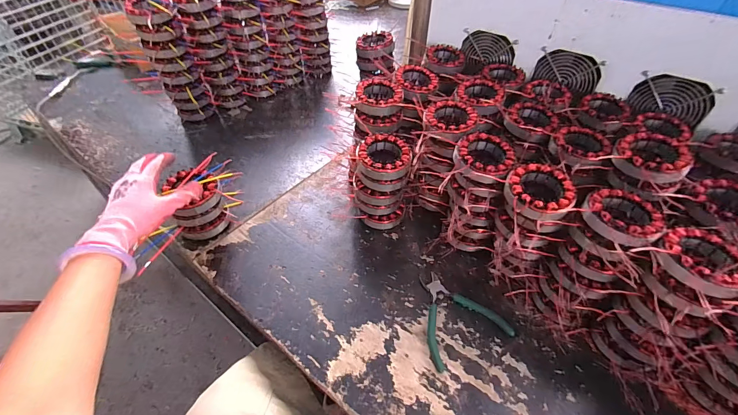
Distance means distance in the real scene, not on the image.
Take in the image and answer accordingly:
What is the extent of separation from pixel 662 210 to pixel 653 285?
9.9cm

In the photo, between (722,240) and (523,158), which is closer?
(722,240)

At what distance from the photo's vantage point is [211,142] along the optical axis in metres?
0.783

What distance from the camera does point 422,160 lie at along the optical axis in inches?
22.77

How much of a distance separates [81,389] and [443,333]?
16.25 inches

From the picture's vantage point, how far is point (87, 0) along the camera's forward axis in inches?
74.09

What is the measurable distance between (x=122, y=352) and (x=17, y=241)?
2.557 feet

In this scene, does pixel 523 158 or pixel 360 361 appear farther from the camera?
pixel 523 158

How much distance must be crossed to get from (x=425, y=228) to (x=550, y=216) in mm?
235

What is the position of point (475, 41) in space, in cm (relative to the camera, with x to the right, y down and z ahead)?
(22.1, -34.4, 69.7)

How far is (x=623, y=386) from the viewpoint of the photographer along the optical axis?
0.436m

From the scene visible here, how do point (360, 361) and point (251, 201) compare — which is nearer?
point (360, 361)

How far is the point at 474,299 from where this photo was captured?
0.534m

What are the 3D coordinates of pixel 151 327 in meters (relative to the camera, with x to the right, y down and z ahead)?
(-0.679, 0.373, 1.045)

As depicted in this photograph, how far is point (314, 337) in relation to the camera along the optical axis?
0.480 metres

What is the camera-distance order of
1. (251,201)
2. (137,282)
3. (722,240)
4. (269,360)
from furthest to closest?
(137,282) > (251,201) > (269,360) > (722,240)

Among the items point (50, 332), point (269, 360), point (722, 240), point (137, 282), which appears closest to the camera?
point (50, 332)

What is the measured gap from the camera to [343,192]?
67.9 centimetres

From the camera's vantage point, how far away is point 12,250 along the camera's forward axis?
129.0cm

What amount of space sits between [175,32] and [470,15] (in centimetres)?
60.4

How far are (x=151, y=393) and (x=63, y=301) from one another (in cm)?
78.2

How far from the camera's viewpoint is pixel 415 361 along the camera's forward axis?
0.463m

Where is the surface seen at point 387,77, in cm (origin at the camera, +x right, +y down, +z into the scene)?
(3.4, -23.9, 61.9)
